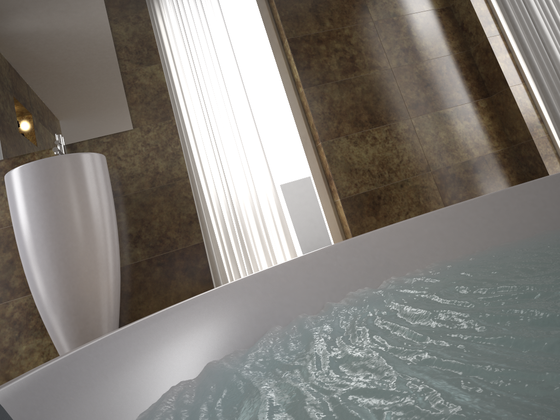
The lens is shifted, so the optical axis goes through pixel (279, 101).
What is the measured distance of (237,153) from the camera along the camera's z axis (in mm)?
2720

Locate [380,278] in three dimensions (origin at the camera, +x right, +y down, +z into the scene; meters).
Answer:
(0.27, 0.48, 1.28)

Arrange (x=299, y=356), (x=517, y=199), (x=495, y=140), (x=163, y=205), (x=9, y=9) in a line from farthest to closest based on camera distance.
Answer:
(x=495, y=140), (x=9, y=9), (x=163, y=205), (x=517, y=199), (x=299, y=356)

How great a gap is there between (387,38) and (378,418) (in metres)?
2.90

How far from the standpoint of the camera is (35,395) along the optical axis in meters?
0.65

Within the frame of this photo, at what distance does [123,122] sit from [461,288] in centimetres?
217

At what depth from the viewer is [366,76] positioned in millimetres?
3096

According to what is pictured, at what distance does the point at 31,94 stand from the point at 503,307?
2607mm

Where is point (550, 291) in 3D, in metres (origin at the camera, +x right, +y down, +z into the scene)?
(0.42, 0.29, 0.73)

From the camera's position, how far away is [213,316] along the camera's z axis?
3.42 feet

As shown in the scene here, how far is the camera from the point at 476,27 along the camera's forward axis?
3.22 meters

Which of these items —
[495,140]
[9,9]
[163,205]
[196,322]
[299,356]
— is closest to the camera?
[299,356]

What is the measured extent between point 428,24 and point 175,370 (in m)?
2.93

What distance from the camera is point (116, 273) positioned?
2202 millimetres

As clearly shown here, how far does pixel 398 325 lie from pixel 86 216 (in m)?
1.71

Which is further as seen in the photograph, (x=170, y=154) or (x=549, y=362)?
(x=170, y=154)

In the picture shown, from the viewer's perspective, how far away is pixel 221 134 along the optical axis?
9.11 ft

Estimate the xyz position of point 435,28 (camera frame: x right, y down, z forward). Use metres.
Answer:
(1.09, -0.51, 3.32)

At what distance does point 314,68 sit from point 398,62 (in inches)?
23.3

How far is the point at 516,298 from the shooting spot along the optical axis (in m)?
0.77

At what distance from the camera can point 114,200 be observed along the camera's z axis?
2555 millimetres

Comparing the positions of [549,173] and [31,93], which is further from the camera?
[549,173]
